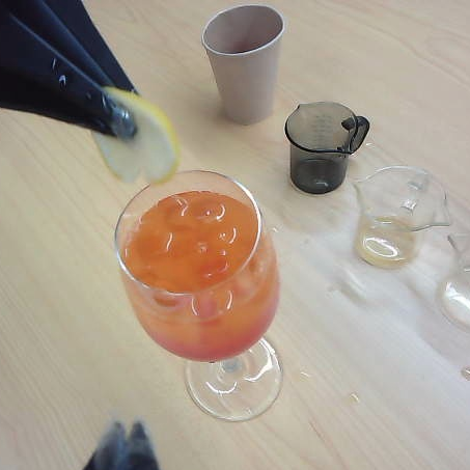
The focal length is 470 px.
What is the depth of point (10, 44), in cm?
15.3
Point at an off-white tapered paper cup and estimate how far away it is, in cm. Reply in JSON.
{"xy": [242, 36], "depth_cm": 47.4}
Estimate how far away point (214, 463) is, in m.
0.338
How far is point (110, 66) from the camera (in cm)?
17.4
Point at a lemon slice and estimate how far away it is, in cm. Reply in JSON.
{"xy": [149, 153], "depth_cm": 18.4}
